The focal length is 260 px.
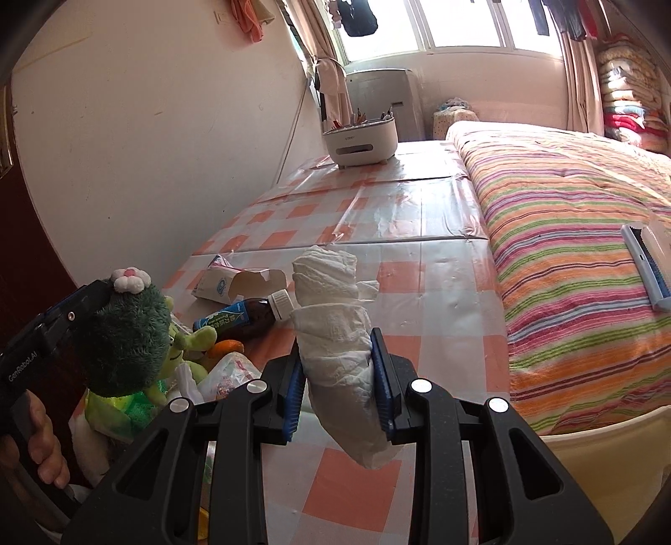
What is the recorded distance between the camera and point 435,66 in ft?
5.396

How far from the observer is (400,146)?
786 millimetres

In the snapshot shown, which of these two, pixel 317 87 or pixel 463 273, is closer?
pixel 463 273

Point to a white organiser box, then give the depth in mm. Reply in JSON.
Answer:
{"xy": [360, 138], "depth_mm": 621}

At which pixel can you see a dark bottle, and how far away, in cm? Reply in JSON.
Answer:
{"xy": [248, 317], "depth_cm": 25.1}

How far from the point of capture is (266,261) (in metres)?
0.395

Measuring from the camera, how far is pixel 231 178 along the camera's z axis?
83.8cm

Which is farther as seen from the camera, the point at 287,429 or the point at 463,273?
the point at 463,273

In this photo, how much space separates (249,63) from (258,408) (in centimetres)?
128.0

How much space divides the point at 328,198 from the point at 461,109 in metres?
1.923

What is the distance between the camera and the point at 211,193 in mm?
763

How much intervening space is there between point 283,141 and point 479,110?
1.932m

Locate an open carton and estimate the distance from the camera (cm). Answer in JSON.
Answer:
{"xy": [238, 285], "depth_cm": 29.2}

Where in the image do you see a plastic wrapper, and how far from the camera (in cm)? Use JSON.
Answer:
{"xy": [230, 373], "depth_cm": 17.8}

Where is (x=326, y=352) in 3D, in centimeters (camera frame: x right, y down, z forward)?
(-0.4, 3.1, 10.0)

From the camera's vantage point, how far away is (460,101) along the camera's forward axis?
1.685 metres

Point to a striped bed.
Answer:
[566,210]

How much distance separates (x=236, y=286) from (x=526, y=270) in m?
0.346

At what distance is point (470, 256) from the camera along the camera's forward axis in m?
0.279

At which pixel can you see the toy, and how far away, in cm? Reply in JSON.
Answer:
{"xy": [125, 335], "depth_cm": 12.1}

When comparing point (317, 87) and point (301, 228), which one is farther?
point (317, 87)

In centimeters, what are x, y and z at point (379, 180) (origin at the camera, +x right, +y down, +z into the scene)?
(9.6, -21.5, 55.4)

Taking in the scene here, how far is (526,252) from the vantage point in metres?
0.264
